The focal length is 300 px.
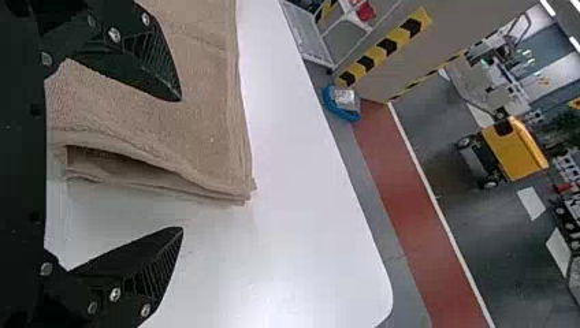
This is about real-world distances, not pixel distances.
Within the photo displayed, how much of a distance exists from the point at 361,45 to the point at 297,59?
6.173ft

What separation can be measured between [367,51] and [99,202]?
221.6 cm

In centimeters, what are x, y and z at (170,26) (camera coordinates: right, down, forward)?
(-14.3, -15.8, 34.1)

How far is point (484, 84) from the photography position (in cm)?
557.0

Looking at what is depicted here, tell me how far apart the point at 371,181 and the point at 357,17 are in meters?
1.112

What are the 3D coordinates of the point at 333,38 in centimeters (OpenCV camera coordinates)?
(31.1, -99.6, 238.1)

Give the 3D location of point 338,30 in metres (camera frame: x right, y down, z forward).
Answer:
(0.349, -1.045, 2.342)

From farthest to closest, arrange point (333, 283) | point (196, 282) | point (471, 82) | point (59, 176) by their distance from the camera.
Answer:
point (471, 82)
point (333, 283)
point (196, 282)
point (59, 176)

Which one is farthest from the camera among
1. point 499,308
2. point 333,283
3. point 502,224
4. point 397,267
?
point 502,224

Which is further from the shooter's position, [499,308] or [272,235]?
[499,308]

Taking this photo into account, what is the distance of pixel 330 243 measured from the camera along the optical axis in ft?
1.204

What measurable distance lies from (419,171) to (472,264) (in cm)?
93.6

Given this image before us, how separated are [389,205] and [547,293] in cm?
328.6

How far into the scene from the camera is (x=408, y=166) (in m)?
2.633

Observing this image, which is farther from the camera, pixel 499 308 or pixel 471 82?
pixel 471 82

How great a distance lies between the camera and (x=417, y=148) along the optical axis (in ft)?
9.806

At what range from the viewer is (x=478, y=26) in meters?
2.129

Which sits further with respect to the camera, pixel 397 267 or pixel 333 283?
pixel 397 267

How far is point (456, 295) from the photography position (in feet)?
7.095

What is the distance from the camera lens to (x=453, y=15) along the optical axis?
1936 millimetres

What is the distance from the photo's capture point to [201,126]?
11.88 inches

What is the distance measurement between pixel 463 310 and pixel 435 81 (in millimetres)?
3795

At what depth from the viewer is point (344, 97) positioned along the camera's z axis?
7.001 feet
